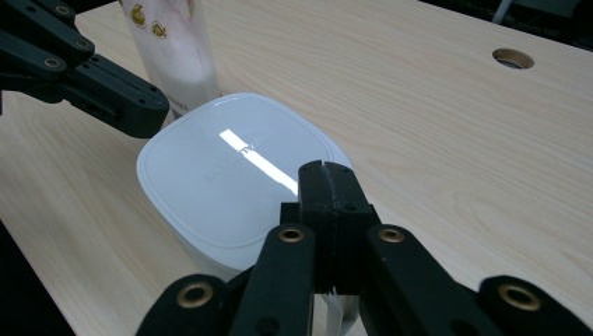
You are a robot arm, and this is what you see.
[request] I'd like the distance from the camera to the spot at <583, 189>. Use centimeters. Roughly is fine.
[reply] 26 cm
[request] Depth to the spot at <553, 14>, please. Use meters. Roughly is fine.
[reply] 1.27 m
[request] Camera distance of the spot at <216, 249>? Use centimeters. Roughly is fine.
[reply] 10 cm
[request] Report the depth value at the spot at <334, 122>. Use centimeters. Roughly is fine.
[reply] 31 cm
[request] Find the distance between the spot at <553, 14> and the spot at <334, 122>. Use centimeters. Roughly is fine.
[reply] 154 cm
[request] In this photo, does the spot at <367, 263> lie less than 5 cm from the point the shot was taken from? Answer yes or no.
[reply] no
